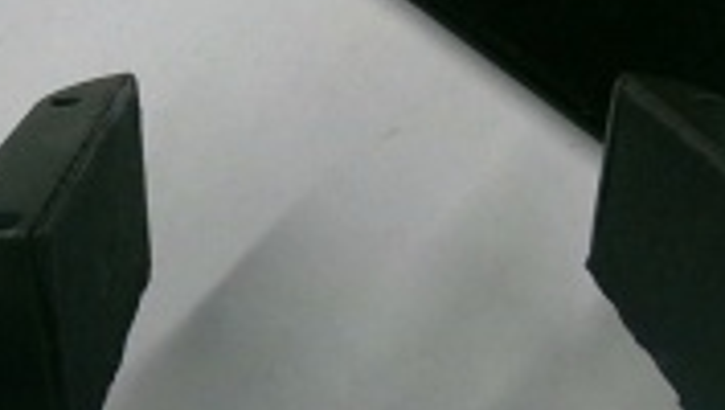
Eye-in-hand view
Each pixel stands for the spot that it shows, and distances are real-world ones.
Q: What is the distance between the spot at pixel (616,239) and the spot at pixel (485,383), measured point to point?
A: 2.7 centimetres.
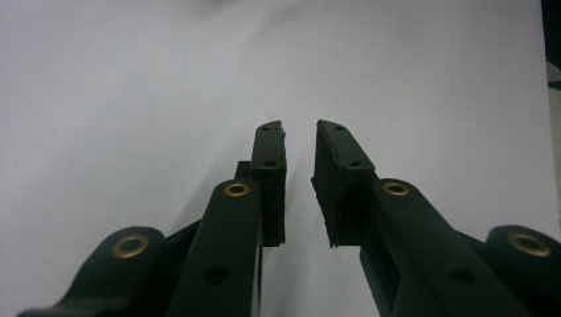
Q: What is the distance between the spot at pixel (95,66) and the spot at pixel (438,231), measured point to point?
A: 15.7 centimetres.
